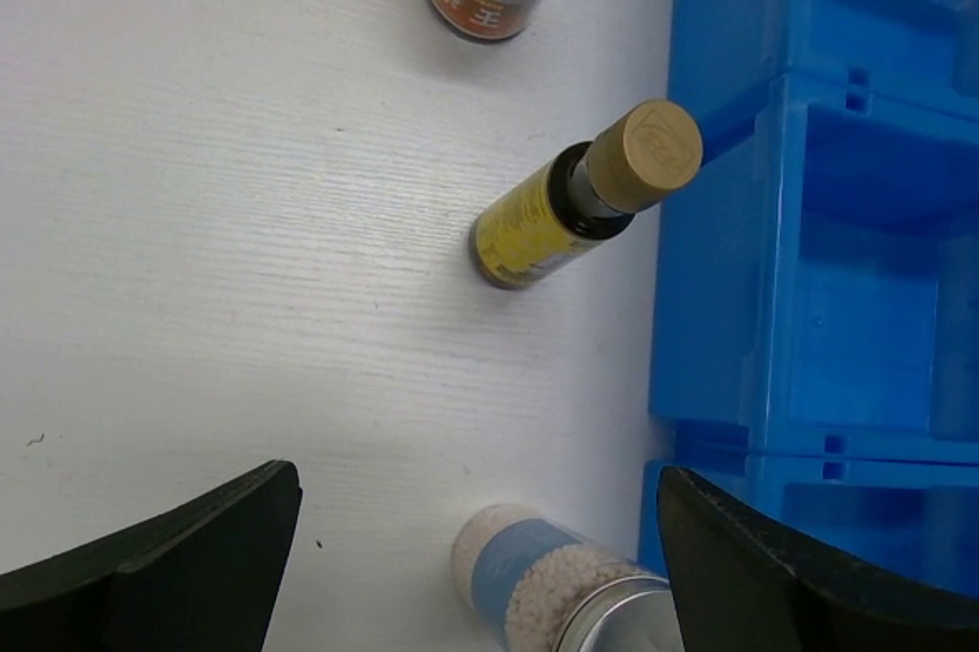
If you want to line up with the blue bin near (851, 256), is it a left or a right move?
Right, I think.
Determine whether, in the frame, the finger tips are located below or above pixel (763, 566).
In the frame, the finger tips are above pixel (763, 566).
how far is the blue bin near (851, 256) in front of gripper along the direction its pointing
The blue bin near (851, 256) is 24.5 cm ahead.
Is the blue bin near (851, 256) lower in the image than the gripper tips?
No.
